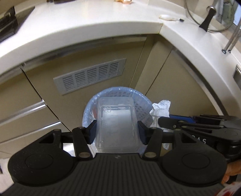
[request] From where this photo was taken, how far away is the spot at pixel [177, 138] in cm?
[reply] 7.6cm.
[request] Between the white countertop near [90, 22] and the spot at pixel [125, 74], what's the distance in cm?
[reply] 25.8cm.
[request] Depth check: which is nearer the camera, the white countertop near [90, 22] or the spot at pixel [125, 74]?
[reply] The white countertop near [90, 22].
